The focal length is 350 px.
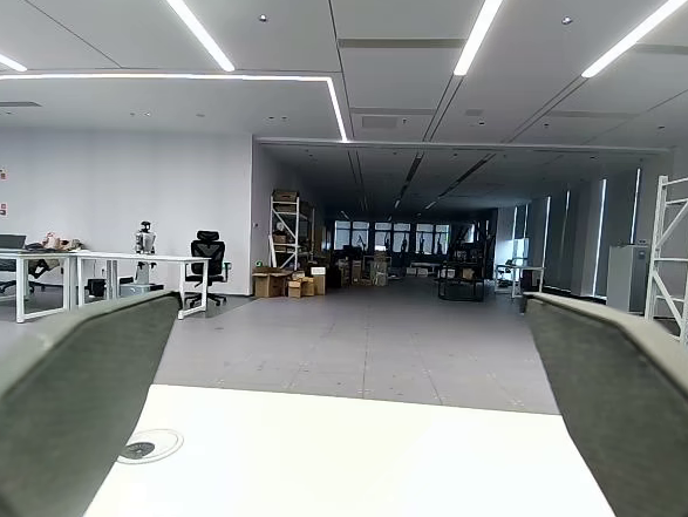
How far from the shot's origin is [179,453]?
0.314 m

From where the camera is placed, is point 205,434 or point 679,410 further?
point 205,434

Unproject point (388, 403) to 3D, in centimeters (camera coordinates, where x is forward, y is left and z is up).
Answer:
(41.7, -5.4, -17.5)

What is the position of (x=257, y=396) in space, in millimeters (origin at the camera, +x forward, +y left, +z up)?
(430, 106, -170)

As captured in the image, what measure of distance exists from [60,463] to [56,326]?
0.021 meters

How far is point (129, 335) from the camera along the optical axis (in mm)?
75

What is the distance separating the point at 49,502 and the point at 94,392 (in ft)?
0.056

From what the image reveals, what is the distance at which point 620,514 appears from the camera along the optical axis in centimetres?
5.9

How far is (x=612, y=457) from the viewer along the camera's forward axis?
0.199 ft

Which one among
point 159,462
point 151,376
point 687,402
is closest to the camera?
point 687,402

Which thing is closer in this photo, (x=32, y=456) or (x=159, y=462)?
(x=32, y=456)

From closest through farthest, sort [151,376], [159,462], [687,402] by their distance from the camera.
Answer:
[687,402] < [151,376] < [159,462]

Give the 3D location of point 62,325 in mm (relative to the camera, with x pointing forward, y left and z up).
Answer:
(58, 46, -11)

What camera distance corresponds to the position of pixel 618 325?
59 millimetres

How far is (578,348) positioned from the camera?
0.229ft

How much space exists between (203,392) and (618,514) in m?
0.459

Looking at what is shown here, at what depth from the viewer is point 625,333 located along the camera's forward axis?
5.7 cm

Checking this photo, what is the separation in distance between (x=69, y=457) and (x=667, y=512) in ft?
0.305

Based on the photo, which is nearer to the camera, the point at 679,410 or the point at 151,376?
the point at 679,410

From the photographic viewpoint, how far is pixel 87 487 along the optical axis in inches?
2.40

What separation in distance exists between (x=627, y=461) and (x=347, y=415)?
361mm

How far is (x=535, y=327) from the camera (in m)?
0.088

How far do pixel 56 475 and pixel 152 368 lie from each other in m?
0.034
